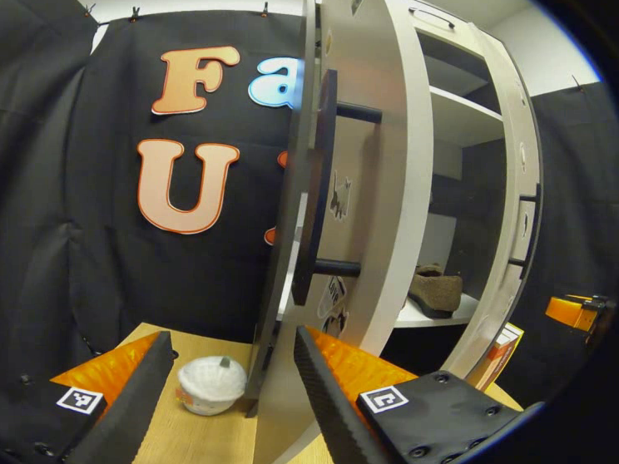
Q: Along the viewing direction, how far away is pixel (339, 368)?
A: 106mm
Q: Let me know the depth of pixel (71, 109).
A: 511mm
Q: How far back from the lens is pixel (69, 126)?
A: 525mm
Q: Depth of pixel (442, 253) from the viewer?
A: 716mm
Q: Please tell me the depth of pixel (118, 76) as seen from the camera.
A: 575mm
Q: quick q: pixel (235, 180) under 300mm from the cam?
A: No
